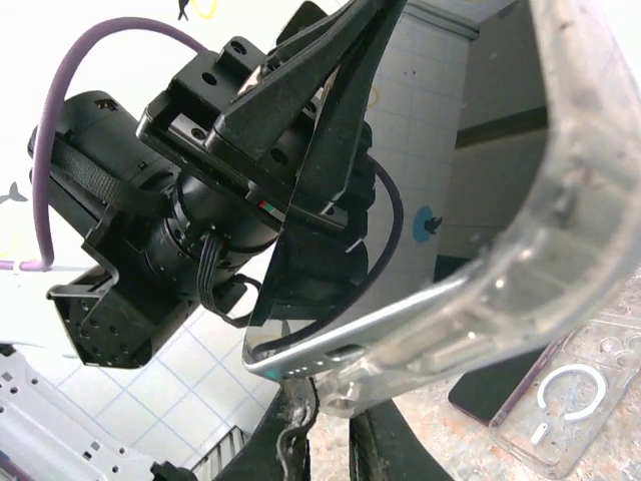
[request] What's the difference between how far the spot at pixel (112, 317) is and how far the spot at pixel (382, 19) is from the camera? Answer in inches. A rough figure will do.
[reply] 4
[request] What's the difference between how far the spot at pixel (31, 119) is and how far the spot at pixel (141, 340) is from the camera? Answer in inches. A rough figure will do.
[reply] 17
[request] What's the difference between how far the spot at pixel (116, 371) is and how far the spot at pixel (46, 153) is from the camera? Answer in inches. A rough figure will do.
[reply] 19
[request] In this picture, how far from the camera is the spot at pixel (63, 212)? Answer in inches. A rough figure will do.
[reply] 9
